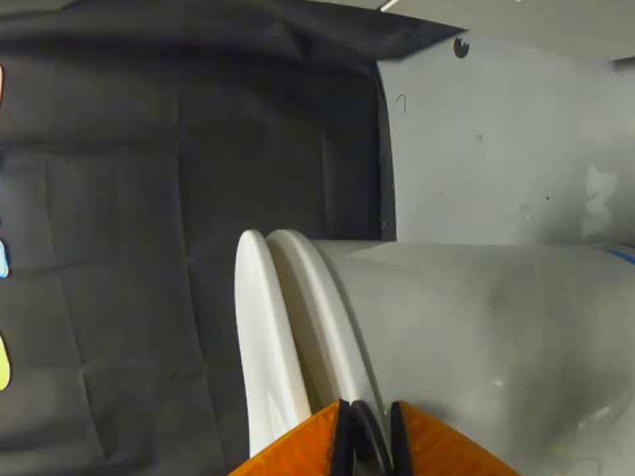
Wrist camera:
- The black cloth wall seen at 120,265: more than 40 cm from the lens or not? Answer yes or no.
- Yes.
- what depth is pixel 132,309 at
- Maybe 92 cm.
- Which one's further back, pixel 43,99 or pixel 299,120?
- That's pixel 299,120.
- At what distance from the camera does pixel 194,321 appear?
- 98 cm.
